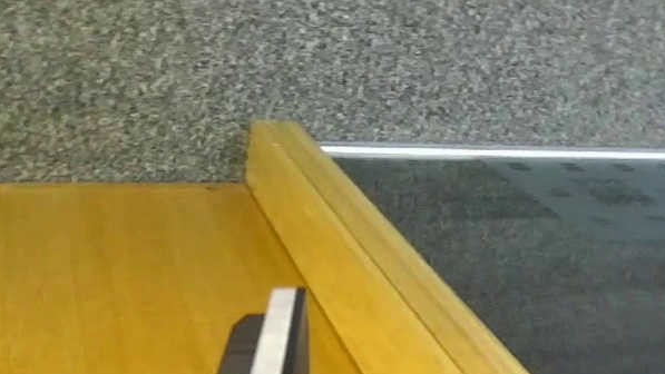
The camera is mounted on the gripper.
### What's the z-distance of point (521, 37) from the camera?
1.49 m

### From where the camera stands, is point (466, 238) or point (661, 165) closer?
Point (466, 238)

### Along the viewing direction, how far away is point (507, 366)?
0.73 m

### What distance separates point (647, 303) from the camera?
1.13 m

### So how far away from us is point (275, 180) in this picture?
1.26 m

### How far is point (196, 183) from me, looking through this camera?
1.40 m

